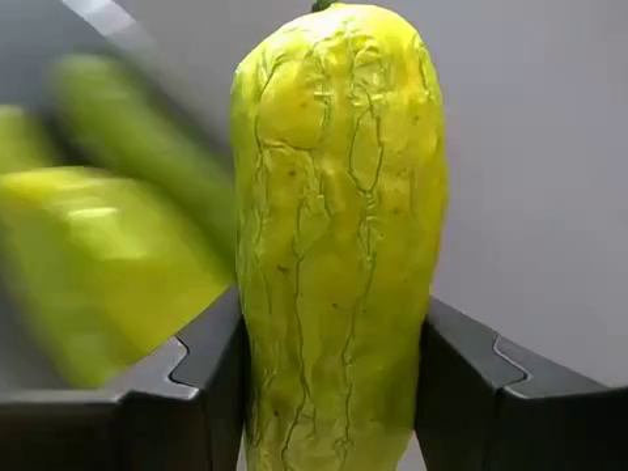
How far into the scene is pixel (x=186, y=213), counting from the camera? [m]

0.188

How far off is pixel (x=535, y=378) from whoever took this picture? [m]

0.062

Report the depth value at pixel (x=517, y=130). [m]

0.249

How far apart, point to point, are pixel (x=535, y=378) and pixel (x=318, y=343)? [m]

0.033

